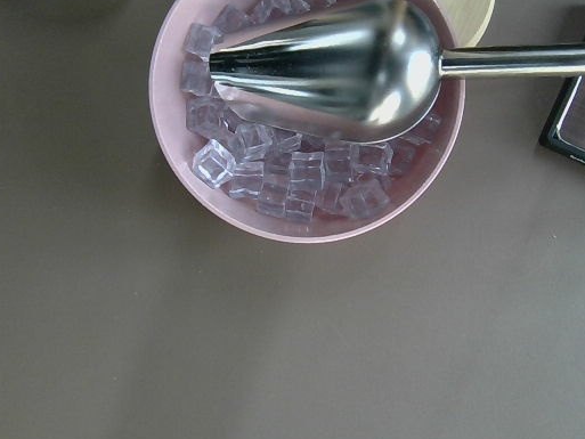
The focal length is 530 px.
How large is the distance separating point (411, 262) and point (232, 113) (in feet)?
0.60

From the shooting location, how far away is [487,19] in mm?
410

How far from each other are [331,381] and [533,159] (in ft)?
0.80

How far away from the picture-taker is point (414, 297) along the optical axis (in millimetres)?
418

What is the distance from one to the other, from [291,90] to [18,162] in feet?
0.80

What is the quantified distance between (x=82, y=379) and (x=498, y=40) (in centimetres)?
43.4

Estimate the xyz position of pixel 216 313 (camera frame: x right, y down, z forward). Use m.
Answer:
(-0.061, 0.075, 0.425)

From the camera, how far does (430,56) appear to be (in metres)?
0.32

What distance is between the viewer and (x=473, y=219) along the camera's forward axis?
1.377 feet

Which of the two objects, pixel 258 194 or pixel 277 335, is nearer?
pixel 258 194

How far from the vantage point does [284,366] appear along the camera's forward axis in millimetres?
419

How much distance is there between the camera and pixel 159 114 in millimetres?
347

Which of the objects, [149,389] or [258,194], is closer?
[258,194]

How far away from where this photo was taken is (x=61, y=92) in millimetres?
444

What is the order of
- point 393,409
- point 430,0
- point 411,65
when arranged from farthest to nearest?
1. point 393,409
2. point 430,0
3. point 411,65

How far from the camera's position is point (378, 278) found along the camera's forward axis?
42.0 centimetres

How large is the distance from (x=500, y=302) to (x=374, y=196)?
14.9 centimetres

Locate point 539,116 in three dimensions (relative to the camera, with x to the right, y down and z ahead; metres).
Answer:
(0.202, -0.084, 0.423)

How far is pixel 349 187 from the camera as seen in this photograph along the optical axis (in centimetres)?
36.6

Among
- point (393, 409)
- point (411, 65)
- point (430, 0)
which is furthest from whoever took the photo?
point (393, 409)

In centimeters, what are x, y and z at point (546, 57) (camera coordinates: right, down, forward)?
(15.6, -9.9, 31.8)

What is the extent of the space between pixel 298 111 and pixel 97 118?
0.19m
